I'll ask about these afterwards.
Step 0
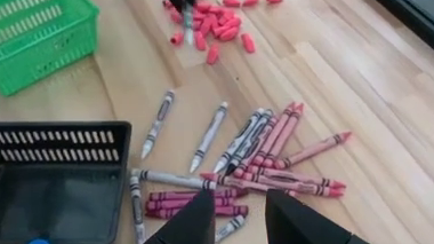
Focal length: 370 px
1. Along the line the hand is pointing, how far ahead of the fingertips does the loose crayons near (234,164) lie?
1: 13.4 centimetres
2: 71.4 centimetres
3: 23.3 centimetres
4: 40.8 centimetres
3: 23.3 centimetres
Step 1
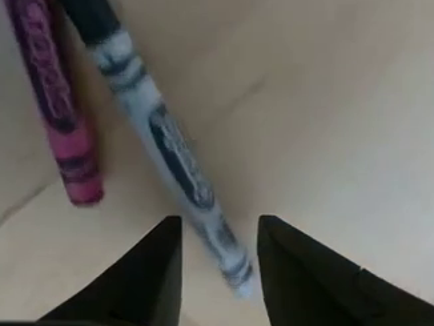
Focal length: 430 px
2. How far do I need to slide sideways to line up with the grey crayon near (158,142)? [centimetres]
Left by 1.7 centimetres
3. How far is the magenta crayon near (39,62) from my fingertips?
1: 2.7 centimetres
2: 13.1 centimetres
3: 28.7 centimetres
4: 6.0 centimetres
4: 6.0 centimetres
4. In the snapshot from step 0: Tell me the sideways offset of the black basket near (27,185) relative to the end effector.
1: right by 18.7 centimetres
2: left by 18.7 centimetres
2: left by 18.7 centimetres
